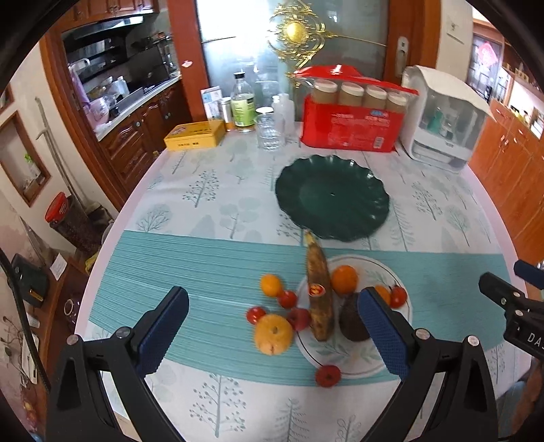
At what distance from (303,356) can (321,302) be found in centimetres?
8.5

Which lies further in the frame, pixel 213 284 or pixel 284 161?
pixel 284 161

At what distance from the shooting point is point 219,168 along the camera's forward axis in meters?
0.514

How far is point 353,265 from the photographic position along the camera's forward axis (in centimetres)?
33.7

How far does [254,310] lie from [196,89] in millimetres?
717

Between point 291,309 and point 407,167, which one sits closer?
point 291,309

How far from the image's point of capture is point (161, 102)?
4.678ft

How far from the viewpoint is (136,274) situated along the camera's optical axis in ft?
1.124

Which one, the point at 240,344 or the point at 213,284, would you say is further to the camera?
the point at 213,284

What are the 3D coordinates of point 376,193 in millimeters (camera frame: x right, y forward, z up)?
(229, 409, 79)

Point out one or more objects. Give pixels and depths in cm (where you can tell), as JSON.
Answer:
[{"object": "drinking glass", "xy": [270, 131]}, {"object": "yellow tin", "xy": [194, 135], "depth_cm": 55.3}, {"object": "dark avocado", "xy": [352, 321], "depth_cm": 23.6}, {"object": "dark green scalloped plate", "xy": [332, 197], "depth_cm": 42.3}, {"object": "white leaf-patterned plate", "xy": [343, 354], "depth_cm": 25.2}, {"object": "overripe banana", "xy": [318, 299], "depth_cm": 27.4}]

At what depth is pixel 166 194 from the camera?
0.469 m

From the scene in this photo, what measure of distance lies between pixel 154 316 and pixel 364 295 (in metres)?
0.109

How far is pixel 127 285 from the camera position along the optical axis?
1.079 feet

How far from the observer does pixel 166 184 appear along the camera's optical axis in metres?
0.494

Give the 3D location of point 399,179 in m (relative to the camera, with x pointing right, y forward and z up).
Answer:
(0.339, 0.464, 0.135)

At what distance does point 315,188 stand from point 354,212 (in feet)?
0.327

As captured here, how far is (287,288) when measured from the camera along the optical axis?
322 mm
